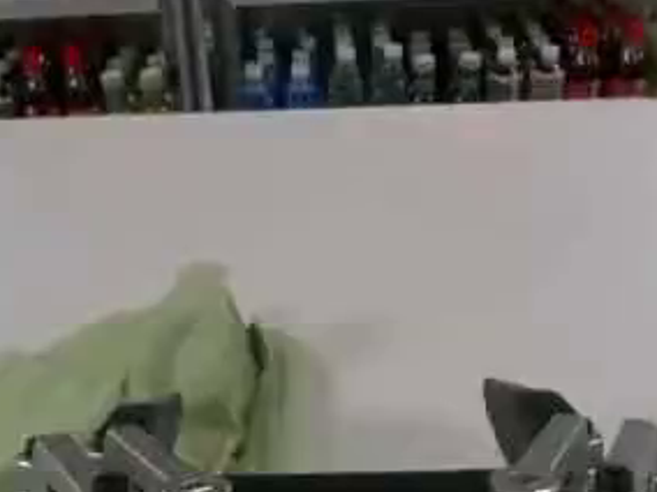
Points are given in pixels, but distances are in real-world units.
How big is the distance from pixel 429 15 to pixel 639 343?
4.013 feet

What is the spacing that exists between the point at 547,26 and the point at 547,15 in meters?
0.041

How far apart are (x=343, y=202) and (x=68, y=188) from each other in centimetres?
19.4

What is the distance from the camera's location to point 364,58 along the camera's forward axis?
142.3 cm

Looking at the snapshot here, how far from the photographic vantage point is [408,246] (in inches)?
18.06

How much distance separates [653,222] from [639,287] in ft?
0.238

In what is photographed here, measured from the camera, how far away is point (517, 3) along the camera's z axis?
1.491 metres

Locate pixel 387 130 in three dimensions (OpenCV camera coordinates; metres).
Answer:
(0.045, -0.089, 0.593)

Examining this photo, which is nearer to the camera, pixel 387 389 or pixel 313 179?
pixel 387 389

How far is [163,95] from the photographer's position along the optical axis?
135.7 centimetres

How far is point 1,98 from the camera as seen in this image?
1.355 metres

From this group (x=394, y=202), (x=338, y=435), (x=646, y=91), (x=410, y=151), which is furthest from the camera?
(x=646, y=91)

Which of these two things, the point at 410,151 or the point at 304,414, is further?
the point at 410,151

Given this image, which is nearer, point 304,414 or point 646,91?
point 304,414

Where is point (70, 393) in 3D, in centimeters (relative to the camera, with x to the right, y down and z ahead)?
(-11.6, 6.7, 34.3)

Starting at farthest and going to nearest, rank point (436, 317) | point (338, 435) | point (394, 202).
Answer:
point (394, 202) → point (436, 317) → point (338, 435)

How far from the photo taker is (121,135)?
0.606 metres

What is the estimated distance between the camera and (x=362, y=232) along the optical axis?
0.473 metres

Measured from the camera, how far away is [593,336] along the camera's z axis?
0.382 meters

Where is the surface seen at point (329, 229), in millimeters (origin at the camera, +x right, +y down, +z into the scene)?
(1, -10, 477)

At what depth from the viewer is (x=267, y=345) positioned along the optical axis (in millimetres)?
383

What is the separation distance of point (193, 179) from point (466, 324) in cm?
23.5

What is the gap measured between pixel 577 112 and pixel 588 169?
3.90 inches
